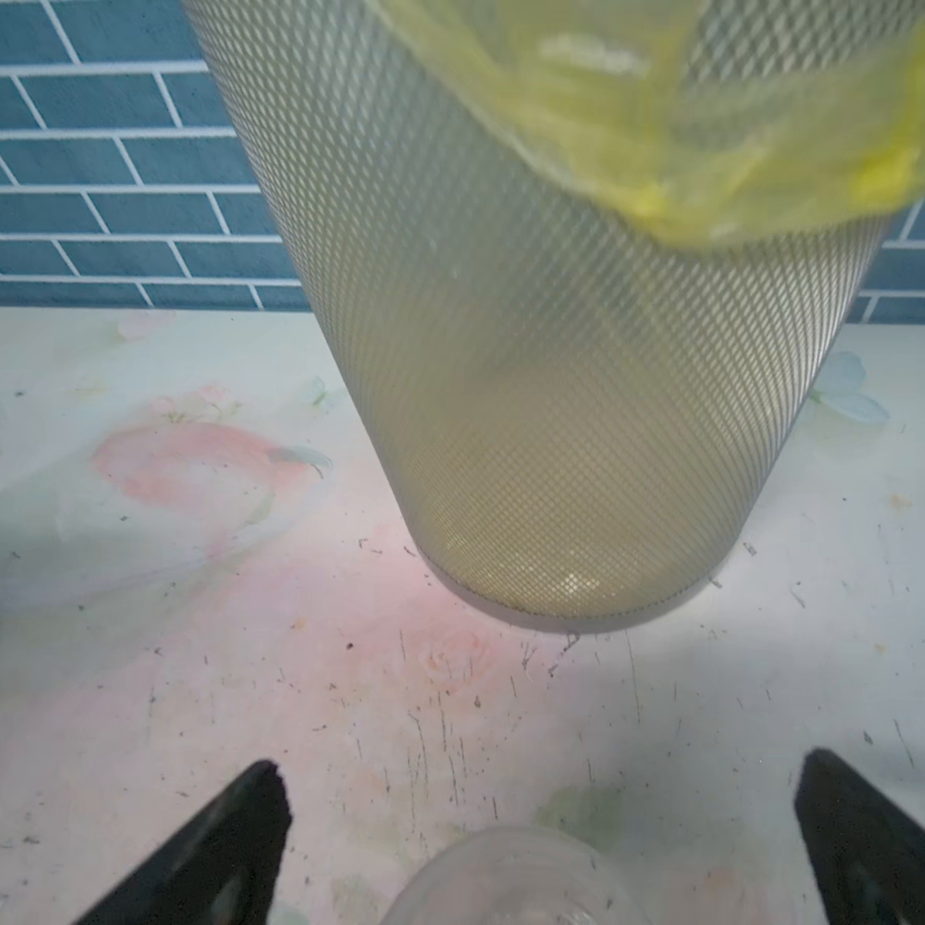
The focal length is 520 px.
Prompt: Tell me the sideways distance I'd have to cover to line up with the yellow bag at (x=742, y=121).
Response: 3.9 centimetres to the right.

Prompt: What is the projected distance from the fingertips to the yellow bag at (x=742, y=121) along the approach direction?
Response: 5.3 centimetres.

